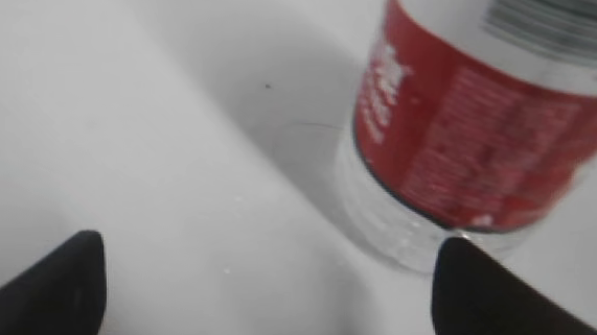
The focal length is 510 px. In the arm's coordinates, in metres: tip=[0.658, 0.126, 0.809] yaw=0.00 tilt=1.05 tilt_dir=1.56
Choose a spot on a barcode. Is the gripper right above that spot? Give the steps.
Barcode: pixel (545, 8)
Spot straight below the gripper: (270, 311)
Error right in the picture ≈ 0.040 m
Error up in the picture ≈ 0.013 m
Picture right, in the arm's axes = (cos(yaw), sin(yaw)) = (cos(0.00), sin(0.00)) = (1.000, 0.000)
Picture up, in the arm's axes = (-sin(yaw), cos(yaw)) = (0.000, 1.000)
Move = error right · picture right + error up · picture up = 0.040 · (1.000, 0.000) + 0.013 · (0.000, 1.000) = (0.040, 0.013) m
New position = tip + move = (0.658, 0.126) + (0.040, 0.013) = (0.698, 0.139) m
Length of the move = √(0.040² + 0.013²) = 0.042 m
Lined up (within 0.02 m)? 0.042 ≥ 0.02, so no
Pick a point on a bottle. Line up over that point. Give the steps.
Bottle: pixel (473, 132)
Spot straight below the gripper: (270, 311)
Error right in the picture ≈ 0.039 m
Error up in the picture ≈ 0.012 m
Picture right, in the arm's axes = (cos(yaw), sin(yaw)) = (cos(0.00), sin(0.00)) = (1.000, 0.000)
Picture up, in the arm's axes = (-sin(yaw), cos(yaw)) = (0.000, 1.000)
Move = error right · picture right + error up · picture up = 0.039 · (1.000, 0.000) + 0.012 · (0.000, 1.000) = (0.039, 0.012) m
New position = tip + move = (0.658, 0.126) + (0.039, 0.012) = (0.697, 0.138) m
Length of the move = √(0.039² + 0.012²) = 0.041 m
Lined up before the move (within 0.02 m)? 0.041 ≥ 0.02, so no
